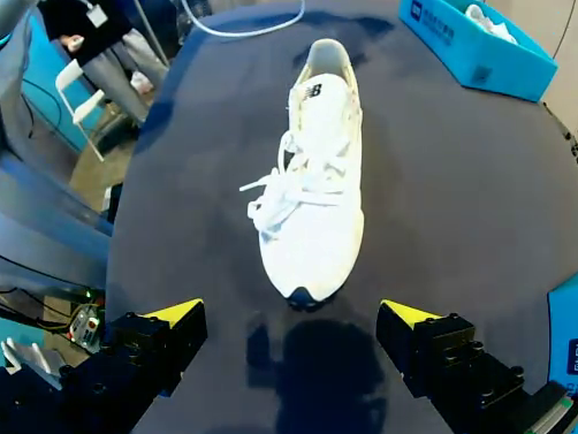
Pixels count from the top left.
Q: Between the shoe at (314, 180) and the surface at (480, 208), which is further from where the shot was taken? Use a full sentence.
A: In terms of distance to the camera, between the surface at (480, 208) and the shoe at (314, 180) the larger belongs to the surface at (480, 208).
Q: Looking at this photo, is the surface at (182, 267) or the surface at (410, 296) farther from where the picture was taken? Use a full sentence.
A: Of the surface at (182, 267) and the surface at (410, 296), the one farther from the camera is the surface at (182, 267).
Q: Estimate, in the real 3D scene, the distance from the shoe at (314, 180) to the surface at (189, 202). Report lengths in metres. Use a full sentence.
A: The shoe at (314, 180) and the surface at (189, 202) sit about 0.19 m from each other.
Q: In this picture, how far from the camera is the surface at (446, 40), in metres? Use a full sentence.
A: In this image, the depth of the surface at (446, 40) is roughly 0.33 m.
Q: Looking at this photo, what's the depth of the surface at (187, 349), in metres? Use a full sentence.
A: In this image, the depth of the surface at (187, 349) is roughly 0.09 m.
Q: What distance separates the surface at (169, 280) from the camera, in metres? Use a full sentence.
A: In this image, the depth of the surface at (169, 280) is roughly 0.27 m.
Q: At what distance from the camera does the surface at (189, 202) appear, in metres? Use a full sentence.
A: From the lens, the surface at (189, 202) is about 0.31 m away.
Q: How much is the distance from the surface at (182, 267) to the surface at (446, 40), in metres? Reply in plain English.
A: Straight-line distance, the surface at (182, 267) to the surface at (446, 40): 0.64 m.
